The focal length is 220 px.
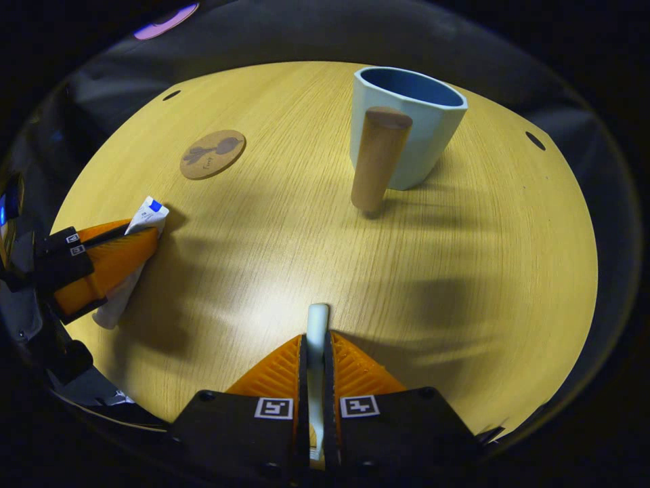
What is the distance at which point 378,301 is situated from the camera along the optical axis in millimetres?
146

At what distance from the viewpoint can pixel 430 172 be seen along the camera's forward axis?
184 mm

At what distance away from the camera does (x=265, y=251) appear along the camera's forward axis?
0.530 feet

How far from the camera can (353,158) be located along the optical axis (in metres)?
0.182

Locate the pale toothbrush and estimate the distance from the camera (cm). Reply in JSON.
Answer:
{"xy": [316, 319], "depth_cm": 13.7}

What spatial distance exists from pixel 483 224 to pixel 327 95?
26.6 centimetres

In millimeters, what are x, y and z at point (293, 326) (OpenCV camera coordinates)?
(-22, 66, 142)

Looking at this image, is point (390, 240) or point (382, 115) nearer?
point (382, 115)

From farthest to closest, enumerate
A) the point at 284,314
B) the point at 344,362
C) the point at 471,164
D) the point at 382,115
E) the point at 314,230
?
1. the point at 471,164
2. the point at 314,230
3. the point at 284,314
4. the point at 344,362
5. the point at 382,115

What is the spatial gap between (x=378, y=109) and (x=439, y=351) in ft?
0.592

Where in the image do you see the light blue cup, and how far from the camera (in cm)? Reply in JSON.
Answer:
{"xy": [406, 128], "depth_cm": 7.8}

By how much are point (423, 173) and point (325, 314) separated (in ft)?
0.476

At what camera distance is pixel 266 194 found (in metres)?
0.179

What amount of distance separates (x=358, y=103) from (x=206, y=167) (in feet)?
0.541

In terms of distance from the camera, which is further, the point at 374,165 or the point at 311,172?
the point at 311,172

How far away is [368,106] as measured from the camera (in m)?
0.109

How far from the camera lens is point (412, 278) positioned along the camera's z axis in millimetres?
151

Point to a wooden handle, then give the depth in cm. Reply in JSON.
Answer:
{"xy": [376, 159], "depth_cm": 9.9}

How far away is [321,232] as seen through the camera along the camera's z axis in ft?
0.544

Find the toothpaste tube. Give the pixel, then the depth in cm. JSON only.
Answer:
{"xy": [145, 215], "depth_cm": 14.5}

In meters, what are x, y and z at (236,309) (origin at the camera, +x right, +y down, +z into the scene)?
(-0.066, 0.055, 0.147)

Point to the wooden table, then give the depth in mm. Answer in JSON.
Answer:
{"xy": [288, 270], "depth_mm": 156}
